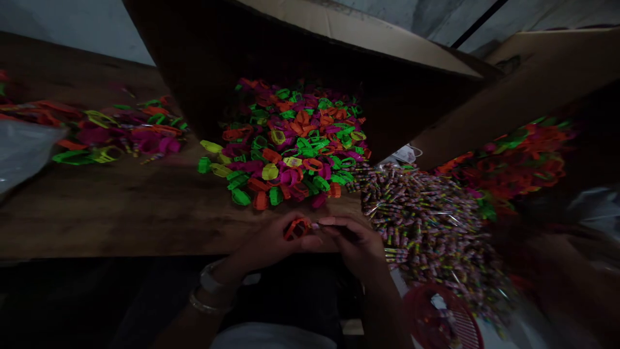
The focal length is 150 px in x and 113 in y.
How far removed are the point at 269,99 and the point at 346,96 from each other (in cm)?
35.6

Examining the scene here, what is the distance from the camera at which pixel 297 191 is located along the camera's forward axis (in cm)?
37.6

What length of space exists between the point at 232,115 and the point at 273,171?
32.8 centimetres

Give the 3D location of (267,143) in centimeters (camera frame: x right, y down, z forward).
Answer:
(-10.5, -11.4, 42.1)

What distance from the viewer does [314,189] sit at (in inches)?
15.89

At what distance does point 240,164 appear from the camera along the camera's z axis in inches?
15.04

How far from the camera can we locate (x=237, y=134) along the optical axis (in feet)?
1.49

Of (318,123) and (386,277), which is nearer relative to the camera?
(386,277)

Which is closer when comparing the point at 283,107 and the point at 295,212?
the point at 295,212

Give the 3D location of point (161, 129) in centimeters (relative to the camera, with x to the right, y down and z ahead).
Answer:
(-38.9, -16.3, 41.1)

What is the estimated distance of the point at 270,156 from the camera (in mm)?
399

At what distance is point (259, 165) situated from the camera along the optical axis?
0.40 m

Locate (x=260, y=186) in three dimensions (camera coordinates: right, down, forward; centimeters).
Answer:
(-11.1, 3.7, 37.5)

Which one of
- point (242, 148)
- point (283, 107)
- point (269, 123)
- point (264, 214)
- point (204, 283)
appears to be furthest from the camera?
point (283, 107)

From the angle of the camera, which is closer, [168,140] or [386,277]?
[386,277]

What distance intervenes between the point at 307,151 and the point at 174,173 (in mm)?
349

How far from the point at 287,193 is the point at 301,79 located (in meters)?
0.62

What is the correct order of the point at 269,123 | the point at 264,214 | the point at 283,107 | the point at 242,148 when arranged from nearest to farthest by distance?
the point at 264,214 < the point at 242,148 < the point at 269,123 < the point at 283,107

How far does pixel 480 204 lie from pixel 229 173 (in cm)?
83.4

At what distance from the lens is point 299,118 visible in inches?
19.73

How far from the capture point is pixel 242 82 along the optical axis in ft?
1.81

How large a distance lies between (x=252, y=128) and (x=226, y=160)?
0.471ft

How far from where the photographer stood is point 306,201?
1.335 feet
